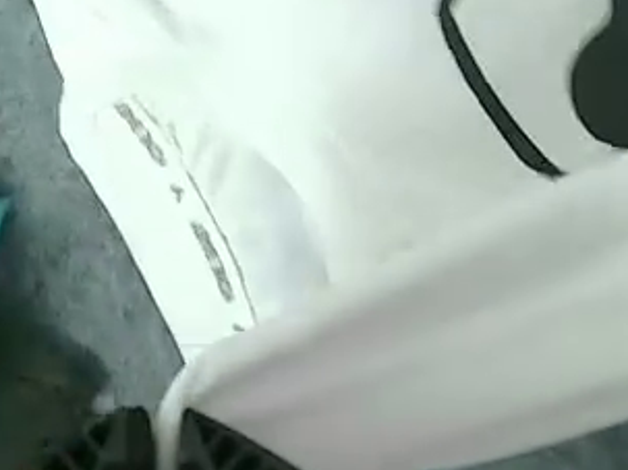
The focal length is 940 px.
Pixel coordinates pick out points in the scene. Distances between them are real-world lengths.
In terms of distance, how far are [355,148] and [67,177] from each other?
9.4 centimetres

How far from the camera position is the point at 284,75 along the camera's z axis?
245mm

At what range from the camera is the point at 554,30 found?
0.234 m

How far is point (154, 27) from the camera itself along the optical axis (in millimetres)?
260

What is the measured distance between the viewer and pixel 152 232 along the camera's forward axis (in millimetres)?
244

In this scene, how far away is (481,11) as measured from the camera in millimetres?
238

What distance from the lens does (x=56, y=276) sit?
0.272 metres

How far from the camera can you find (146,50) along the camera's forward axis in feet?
0.849

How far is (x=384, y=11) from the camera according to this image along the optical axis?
0.243 metres

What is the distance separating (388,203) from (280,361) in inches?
3.75

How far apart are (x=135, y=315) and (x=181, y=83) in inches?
2.60

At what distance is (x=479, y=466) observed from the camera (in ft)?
0.761

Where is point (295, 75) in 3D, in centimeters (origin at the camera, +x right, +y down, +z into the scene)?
(-0.5, -4.1, 24.4)

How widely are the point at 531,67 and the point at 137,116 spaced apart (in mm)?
100

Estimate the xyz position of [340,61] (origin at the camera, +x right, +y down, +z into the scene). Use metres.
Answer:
(0.007, -0.044, 0.242)

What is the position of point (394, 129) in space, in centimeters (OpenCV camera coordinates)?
(1.9, -2.6, 23.6)

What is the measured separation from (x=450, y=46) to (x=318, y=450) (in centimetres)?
12.0
